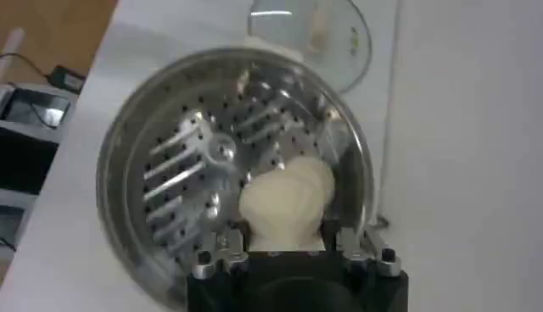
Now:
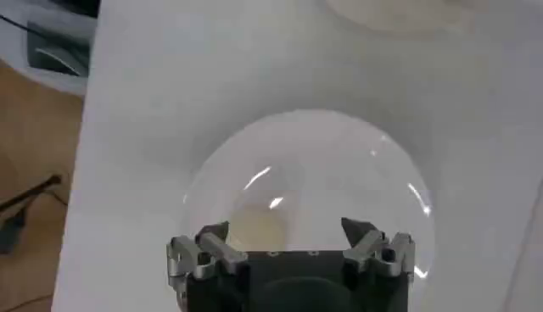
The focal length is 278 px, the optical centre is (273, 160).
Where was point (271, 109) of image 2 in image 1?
out of view
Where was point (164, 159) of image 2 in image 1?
out of view
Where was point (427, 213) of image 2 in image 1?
out of view
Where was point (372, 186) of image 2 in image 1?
out of view
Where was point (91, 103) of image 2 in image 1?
out of view
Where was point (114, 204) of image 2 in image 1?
out of view
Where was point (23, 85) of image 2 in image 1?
out of view
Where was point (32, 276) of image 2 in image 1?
out of view
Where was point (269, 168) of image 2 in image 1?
out of view
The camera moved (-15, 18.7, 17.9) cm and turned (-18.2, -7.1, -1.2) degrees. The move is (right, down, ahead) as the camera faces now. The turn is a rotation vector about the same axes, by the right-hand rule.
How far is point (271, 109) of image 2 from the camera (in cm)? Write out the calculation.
In image 1: out of view, so can't triangulate
Estimated depth ≈ 33.3 cm
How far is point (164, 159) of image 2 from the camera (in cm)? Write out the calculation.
In image 1: out of view, so can't triangulate
Estimated depth ≈ 32.9 cm
